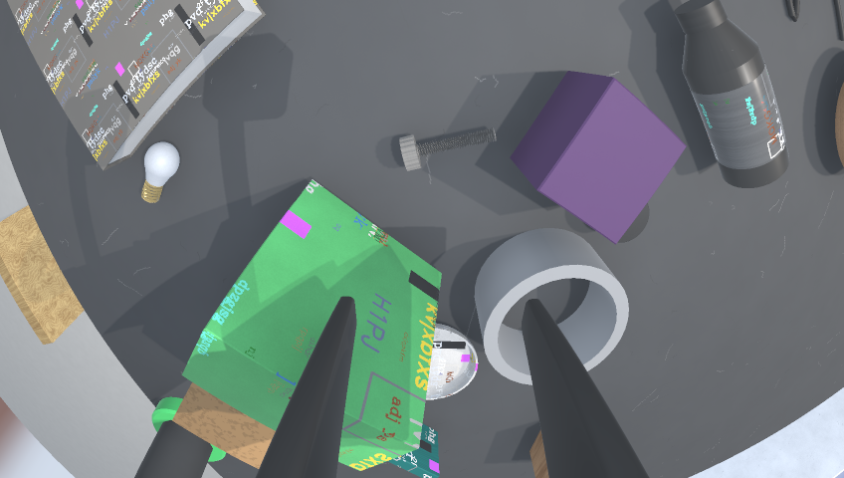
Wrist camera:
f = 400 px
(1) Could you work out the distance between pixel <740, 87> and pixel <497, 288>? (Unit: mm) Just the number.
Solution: 183
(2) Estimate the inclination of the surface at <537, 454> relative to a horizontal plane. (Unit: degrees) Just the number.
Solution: 90
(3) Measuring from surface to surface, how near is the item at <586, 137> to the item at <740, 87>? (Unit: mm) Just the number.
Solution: 40
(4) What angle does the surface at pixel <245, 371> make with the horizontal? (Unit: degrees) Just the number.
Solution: 11
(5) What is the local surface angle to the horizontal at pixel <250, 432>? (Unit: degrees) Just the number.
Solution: 0
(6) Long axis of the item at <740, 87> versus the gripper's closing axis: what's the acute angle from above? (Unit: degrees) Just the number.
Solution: 51
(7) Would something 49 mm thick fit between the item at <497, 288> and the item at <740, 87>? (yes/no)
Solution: yes
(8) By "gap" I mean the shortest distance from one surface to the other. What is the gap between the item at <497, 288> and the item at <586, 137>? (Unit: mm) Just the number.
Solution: 20
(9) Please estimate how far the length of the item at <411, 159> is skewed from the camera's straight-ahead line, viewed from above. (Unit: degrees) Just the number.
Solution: 77
